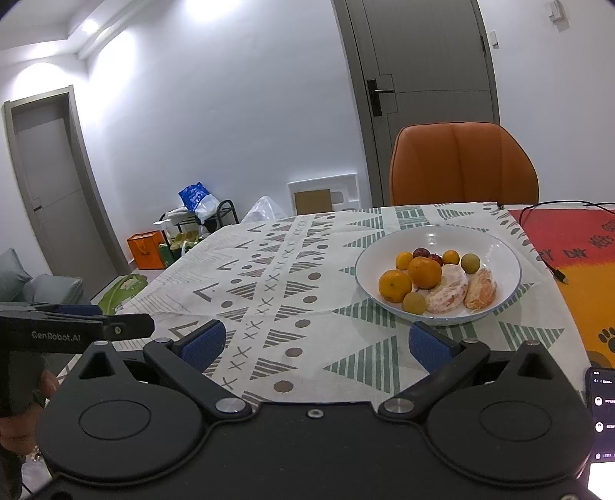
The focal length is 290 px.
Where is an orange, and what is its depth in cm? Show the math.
Position in the image: (394, 284)
Endpoints: (381, 275), (406, 294)
Apparent span = √((406 - 381)² + (294 - 275)²) = 31 px
Physical span ≈ 3.6 cm
Depth = focal length · physical span / apparent span = 290 · 3.6 / 31 = 33.7 cm
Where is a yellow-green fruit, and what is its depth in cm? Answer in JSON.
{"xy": [415, 304], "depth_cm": 29.1}
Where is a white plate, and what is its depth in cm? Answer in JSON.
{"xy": [494, 252], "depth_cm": 33.2}
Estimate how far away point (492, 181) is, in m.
0.741
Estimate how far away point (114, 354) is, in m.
0.068
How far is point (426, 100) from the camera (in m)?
1.456
